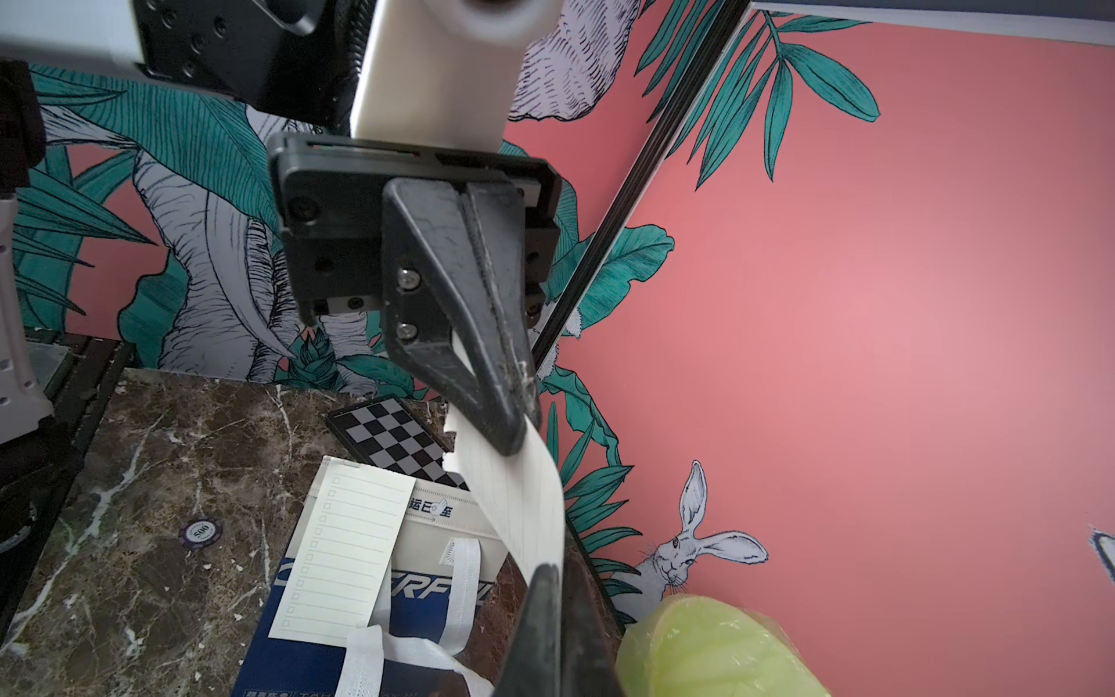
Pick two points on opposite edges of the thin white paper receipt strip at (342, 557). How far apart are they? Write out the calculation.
Real size ≈ 7.0 cm
Opposite edges: (301, 544), (385, 572)
Size in the image = sqrt((385 - 301)^2 + (572 - 544)^2) = 89 px
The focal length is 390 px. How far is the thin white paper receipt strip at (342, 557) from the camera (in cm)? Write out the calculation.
Distance = focal length * real size / size in the image = 390 * 7.0 / 89 = 30.7 cm
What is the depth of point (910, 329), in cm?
50.2
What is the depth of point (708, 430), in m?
0.666
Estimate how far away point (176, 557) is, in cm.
43.9
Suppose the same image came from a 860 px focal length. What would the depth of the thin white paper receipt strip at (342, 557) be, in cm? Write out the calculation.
Distance = focal length * real size / size in the image = 860 * 7.0 / 89 = 67.6 cm
